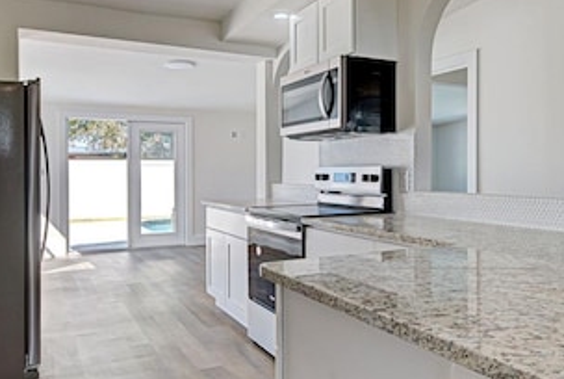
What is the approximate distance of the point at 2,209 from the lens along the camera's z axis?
263 cm

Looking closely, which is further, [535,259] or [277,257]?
[277,257]

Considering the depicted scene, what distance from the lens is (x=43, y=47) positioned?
4265mm

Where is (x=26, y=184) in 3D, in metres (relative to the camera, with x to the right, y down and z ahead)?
(-1.38, -0.03, 2.68)

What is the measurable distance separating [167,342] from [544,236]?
2.39 m

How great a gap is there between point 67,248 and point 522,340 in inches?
278

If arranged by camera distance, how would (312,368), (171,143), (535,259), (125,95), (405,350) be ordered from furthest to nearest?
(171,143)
(125,95)
(535,259)
(312,368)
(405,350)

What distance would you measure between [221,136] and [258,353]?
17.8ft

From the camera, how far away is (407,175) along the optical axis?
291 centimetres

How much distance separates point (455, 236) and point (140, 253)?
5.73 meters

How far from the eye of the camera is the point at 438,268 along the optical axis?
3.94ft

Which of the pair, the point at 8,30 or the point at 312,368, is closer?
the point at 312,368

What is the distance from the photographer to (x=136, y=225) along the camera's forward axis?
7441 mm

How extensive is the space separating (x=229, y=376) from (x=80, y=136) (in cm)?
541

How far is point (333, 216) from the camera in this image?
2761mm

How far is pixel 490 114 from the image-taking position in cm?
383

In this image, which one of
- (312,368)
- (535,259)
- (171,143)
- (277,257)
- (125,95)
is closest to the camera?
(312,368)

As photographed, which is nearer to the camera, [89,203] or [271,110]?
[271,110]

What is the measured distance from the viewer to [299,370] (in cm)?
123

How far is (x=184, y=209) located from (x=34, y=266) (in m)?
5.14

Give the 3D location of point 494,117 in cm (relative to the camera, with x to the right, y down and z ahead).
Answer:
(160, -54, 380)

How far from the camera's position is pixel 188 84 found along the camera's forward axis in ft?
19.8

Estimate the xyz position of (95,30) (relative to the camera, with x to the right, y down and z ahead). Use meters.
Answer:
(-1.34, -1.14, 3.55)
